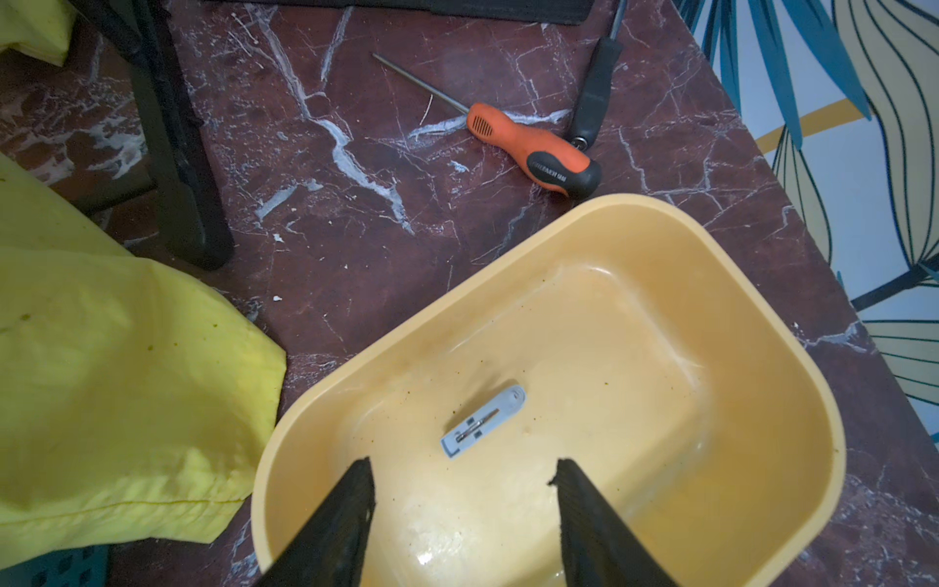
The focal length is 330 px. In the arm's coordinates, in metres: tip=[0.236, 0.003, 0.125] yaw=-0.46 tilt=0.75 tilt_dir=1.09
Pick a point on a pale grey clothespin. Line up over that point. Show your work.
Pale grey clothespin: at (482, 421)
Where the gripper would land: (460, 436)
Gap right in the picture ~ 0.012 m
Gap up in the picture ~ 0.007 m
Picture right, in the arm's axes = (cos(yaw), sin(yaw)) = (cos(-0.46), sin(-0.46)) = (0.896, -0.444)
Picture up, in the arm's axes = (-sin(yaw), cos(yaw)) = (0.444, 0.896)
Move = gap right * picture right + gap up * picture up = 0.012 * (0.896, -0.444) + 0.007 * (0.444, 0.896) = (0.014, 0.001) m
Target = tip + move = (0.236, 0.003) + (0.014, 0.001) = (0.250, 0.004) m
Length of the move = sqrt(0.014**2 + 0.001**2) = 0.014 m
Lined up before moving (within 0.02 m)? 0.014 < 0.02, so yes
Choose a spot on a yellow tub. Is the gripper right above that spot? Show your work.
Yellow tub: at (793, 386)
Where the gripper would land: (460, 436)
Gap right in the picture ~ 0.159 m
Gap up in the picture ~ 0.025 m
Picture right, in the arm's axes = (cos(yaw), sin(yaw)) = (cos(-0.46), sin(-0.46)) = (0.896, -0.444)
Picture up, in the arm's axes = (-sin(yaw), cos(yaw)) = (0.444, 0.896)
Move = gap right * picture right + gap up * picture up = 0.159 * (0.896, -0.444) + 0.025 * (0.444, 0.896) = (0.154, -0.048) m
Target = tip + move = (0.236, 0.003) + (0.154, -0.048) = (0.390, -0.045) m
Length of the move = sqrt(0.154**2 + (-0.048)**2) = 0.161 m
Lined up (within 0.02 m)? 0.161 >= 0.02, so no
